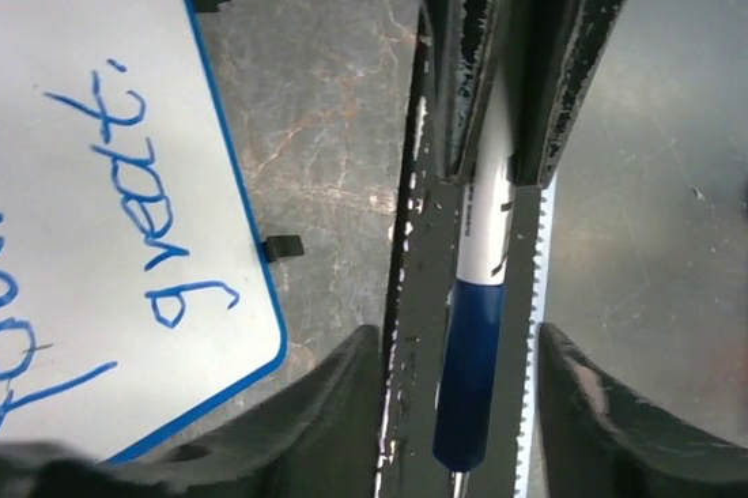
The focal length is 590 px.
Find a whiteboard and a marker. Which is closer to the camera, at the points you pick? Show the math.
Whiteboard: pixel (79, 319), depth ≈ 22.2 cm
Marker: pixel (488, 199), depth ≈ 11.5 cm
Comparison: 11.5 < 22.2
Answer: marker
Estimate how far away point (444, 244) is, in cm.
42.7
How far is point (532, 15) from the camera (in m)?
0.092
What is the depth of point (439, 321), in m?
0.424
